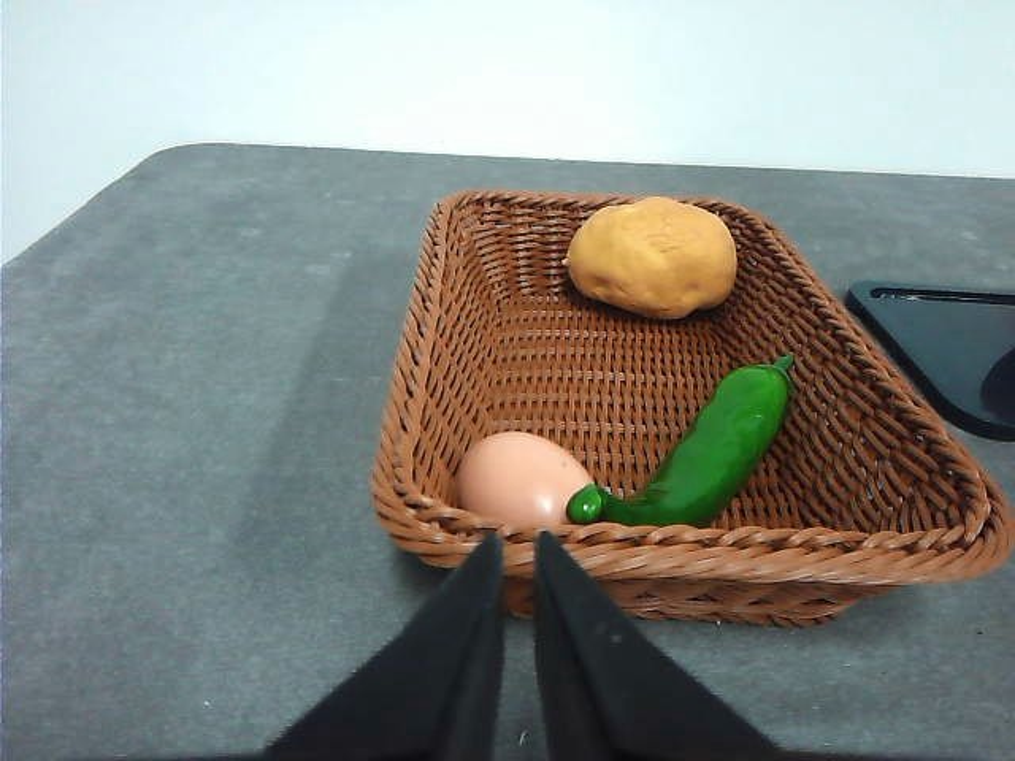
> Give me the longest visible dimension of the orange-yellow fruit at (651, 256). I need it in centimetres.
9.2cm
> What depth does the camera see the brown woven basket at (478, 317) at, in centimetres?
38.4cm
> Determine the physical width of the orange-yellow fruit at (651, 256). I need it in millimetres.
65mm
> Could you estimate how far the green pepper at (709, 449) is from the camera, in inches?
11.0in
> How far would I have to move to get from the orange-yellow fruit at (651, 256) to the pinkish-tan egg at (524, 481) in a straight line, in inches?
7.1in
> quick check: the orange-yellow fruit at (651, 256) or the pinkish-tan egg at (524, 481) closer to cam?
the pinkish-tan egg
